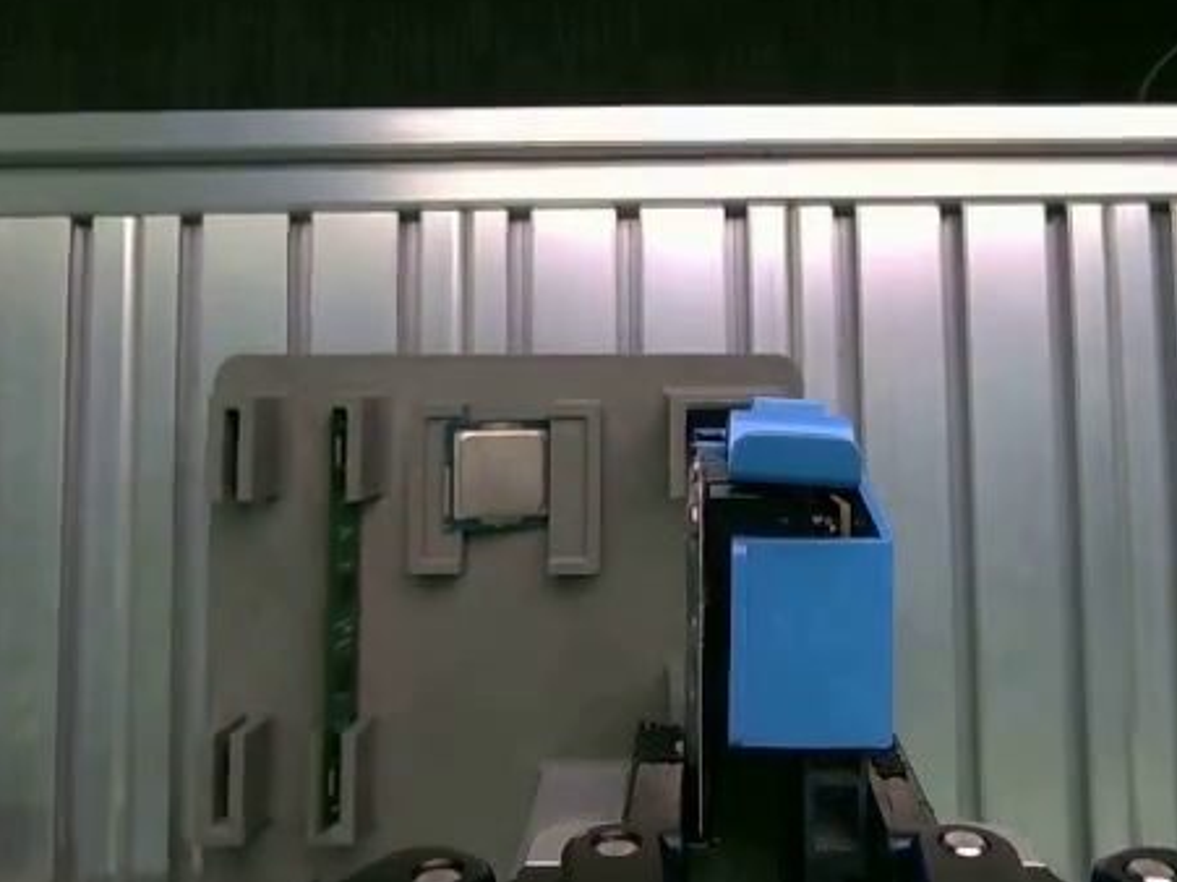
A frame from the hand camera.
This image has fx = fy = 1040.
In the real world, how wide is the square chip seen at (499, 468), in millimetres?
Approximately 31 mm

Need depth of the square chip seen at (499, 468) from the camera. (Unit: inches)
Approximately 13.9 in

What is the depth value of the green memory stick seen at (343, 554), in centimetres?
Approximately 34.1 cm

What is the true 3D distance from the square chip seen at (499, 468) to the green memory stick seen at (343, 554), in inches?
Approximately 2.3 in

